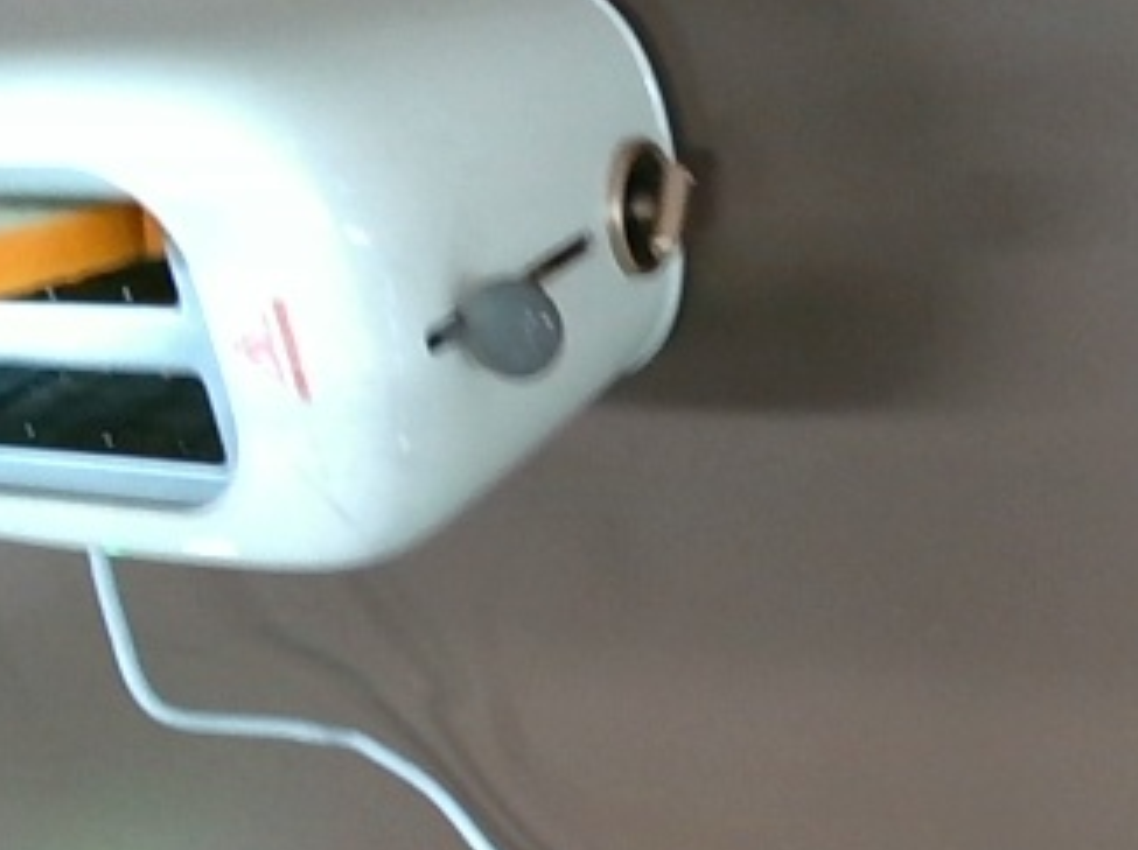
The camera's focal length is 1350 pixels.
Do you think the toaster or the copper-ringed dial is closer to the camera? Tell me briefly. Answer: The toaster, I think.
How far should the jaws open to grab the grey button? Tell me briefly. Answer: Somewhere near 24mm.
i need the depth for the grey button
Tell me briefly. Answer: Maybe 297mm.
